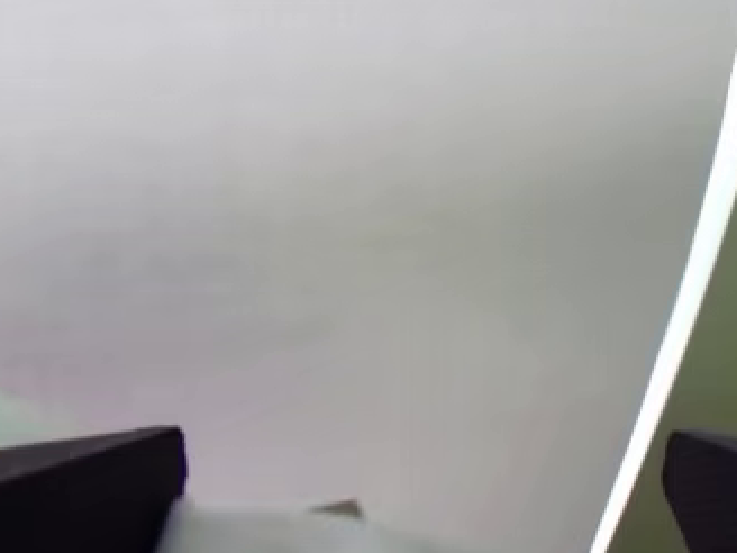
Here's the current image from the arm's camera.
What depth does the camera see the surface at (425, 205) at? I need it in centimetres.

It's 35.3 cm away.

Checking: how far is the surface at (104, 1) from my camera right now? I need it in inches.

9.9 in from the camera.

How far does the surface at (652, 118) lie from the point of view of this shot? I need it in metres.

The depth is 0.389 m.

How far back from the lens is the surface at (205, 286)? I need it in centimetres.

About 32.8 cm from the camera.

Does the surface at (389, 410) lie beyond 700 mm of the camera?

No

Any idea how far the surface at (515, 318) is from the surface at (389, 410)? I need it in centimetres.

That's roughly 8.5 cm.

